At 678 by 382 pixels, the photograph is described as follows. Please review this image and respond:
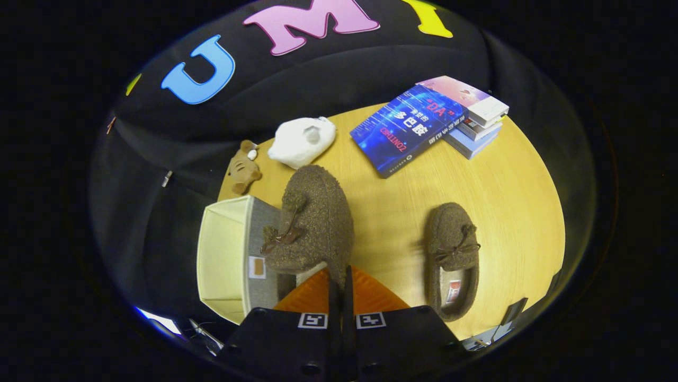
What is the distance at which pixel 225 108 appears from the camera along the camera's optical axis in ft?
1.625

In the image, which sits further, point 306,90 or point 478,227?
point 306,90

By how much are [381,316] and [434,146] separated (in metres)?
0.425

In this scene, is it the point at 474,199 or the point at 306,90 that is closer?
the point at 474,199

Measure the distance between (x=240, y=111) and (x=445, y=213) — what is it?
78.4 centimetres

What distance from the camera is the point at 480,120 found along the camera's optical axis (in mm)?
255

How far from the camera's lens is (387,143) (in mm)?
365

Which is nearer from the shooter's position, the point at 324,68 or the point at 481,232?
the point at 481,232

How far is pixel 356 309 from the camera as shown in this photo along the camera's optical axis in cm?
7.8

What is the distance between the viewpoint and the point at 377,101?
0.556 meters

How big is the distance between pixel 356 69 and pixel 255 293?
0.726m

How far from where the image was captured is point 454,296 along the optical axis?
0.202 meters

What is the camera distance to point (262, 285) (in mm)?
226

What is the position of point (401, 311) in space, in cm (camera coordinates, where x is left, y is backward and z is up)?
(-3.0, -6.7, -6.7)

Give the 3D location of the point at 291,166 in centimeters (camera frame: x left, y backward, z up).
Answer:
(14.5, -45.8, 10.0)

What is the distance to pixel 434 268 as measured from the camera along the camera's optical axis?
23.2cm

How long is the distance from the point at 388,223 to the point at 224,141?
87.8 cm
